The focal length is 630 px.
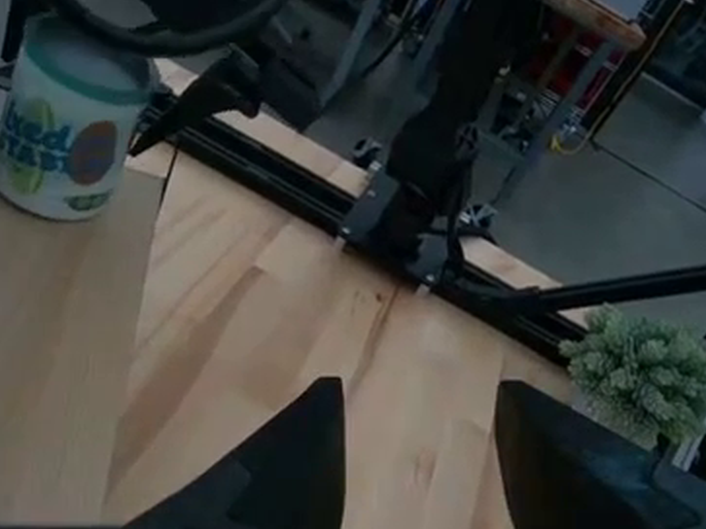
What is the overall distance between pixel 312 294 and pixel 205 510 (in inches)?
22.66

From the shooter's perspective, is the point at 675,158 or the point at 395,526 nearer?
the point at 395,526

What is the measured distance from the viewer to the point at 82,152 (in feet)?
1.058

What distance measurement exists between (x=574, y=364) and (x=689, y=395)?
4.29 inches

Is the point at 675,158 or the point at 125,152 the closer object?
the point at 125,152

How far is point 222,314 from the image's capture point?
0.563 meters

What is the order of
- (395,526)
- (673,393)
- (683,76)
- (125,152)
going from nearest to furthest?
(125,152) → (395,526) → (673,393) → (683,76)

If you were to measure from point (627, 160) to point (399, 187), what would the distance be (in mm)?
4475

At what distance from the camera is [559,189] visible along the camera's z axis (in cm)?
376.7

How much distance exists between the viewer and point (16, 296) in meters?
0.297

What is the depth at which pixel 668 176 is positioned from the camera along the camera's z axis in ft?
15.338

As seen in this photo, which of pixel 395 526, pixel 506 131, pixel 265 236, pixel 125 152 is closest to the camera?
pixel 125 152

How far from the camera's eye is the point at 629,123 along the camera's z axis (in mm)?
5309

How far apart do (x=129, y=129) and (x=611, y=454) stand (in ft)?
1.011

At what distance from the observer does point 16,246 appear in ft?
1.056

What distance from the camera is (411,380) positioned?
599 mm

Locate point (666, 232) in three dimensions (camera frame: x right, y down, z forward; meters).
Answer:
(2.006, -0.205, 3.975)

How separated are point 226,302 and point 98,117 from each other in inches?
11.22

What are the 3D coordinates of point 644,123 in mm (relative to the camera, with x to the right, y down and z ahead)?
(2519, -1213, 5417)

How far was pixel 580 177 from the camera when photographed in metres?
4.074

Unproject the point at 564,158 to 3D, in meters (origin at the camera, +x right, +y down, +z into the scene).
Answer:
(1.431, -0.711, 4.250)

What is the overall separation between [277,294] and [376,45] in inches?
126.50
